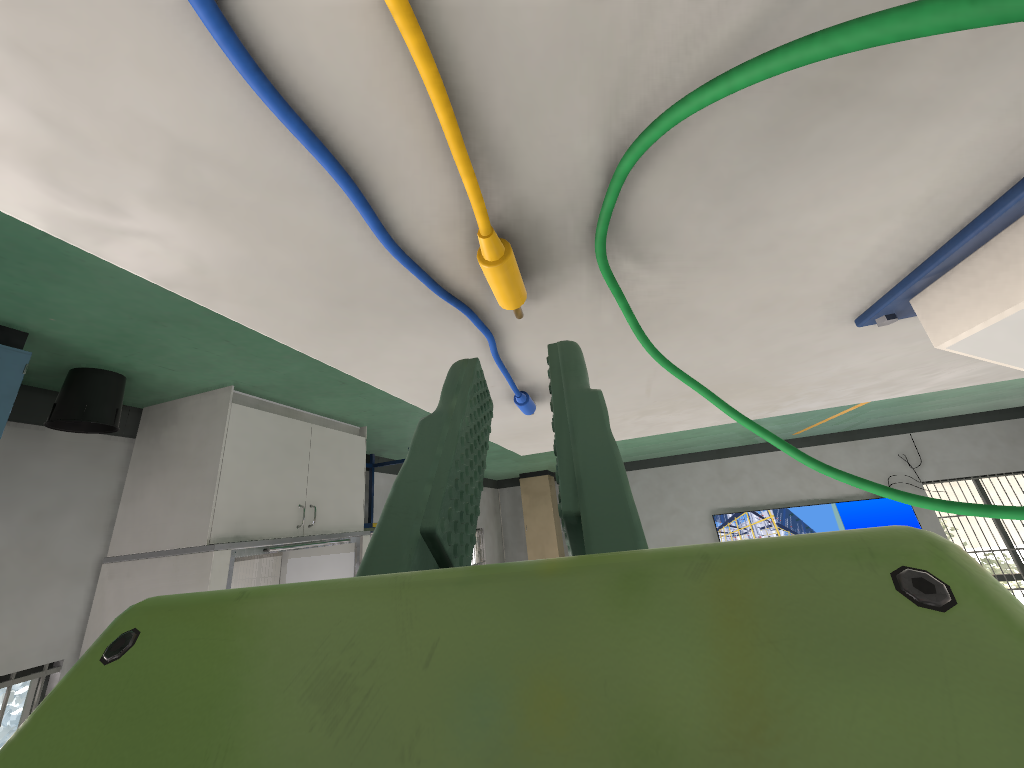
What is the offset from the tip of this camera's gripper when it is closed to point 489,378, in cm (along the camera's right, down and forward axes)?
(-1.9, 0.6, 11.9)

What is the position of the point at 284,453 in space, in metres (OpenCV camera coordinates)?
(-1.453, 0.444, 2.384)

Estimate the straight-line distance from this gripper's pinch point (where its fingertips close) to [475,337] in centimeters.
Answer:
6.5

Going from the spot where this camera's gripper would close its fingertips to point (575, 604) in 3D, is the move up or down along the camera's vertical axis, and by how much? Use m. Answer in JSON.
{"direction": "down", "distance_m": 0.035}

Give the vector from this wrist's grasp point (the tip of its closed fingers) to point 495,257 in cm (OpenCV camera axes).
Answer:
(-0.9, -3.3, -1.7)

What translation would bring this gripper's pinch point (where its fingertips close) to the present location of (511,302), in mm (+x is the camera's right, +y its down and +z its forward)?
(-3, -23, 6)

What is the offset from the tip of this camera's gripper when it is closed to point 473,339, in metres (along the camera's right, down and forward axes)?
(-0.024, -0.014, 0.061)

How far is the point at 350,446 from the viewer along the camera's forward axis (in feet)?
9.781

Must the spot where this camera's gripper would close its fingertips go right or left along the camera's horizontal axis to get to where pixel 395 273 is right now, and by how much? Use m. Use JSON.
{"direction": "left", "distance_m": 0.049}

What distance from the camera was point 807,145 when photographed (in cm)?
11.2

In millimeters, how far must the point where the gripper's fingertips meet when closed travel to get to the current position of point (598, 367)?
135

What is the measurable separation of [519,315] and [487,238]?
0.053 metres

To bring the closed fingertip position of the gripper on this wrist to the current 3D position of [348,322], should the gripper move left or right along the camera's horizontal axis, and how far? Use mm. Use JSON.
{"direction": "left", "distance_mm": 81}

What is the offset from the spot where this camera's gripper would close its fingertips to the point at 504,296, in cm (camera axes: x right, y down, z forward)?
(-0.6, -2.4, 0.2)

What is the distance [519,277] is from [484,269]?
1.7cm

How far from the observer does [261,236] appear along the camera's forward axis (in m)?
0.123

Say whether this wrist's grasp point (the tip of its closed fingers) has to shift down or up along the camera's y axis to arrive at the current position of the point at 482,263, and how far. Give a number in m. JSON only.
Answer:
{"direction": "up", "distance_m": 0.032}

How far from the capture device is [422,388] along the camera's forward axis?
0.269 meters

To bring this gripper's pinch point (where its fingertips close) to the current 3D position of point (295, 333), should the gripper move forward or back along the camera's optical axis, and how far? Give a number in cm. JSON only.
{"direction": "forward", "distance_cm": 3.6}
